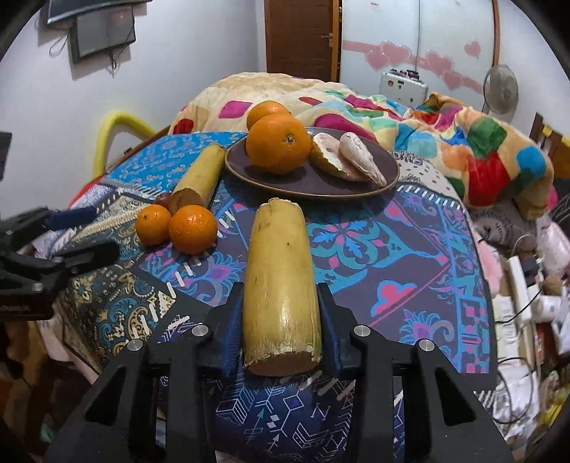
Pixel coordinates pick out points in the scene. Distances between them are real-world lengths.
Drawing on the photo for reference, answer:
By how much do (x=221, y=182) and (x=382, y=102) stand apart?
0.940m

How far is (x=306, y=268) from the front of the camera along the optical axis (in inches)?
4.29

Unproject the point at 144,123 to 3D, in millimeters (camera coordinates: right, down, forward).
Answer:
(-849, -714, 1075)

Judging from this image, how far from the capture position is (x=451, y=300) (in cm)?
11.8

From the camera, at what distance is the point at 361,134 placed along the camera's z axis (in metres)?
0.413

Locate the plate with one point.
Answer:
[388,178]

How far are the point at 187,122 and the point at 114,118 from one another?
70.4 cm

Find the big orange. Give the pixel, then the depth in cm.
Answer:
(278,142), 18.6 cm

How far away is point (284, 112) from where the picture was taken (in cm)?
22.6

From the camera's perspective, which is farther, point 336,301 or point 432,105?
point 432,105

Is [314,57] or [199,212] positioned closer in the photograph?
[199,212]

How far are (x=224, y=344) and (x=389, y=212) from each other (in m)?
0.177

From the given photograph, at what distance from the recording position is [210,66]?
1.450m

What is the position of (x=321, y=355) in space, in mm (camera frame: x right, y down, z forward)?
(18, 49, 80)

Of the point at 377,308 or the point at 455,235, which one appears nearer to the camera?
the point at 377,308

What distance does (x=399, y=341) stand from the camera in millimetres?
105

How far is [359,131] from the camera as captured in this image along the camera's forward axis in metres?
0.412

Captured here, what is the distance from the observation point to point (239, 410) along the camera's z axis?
0.082 m

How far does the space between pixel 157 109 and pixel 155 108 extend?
2.5cm
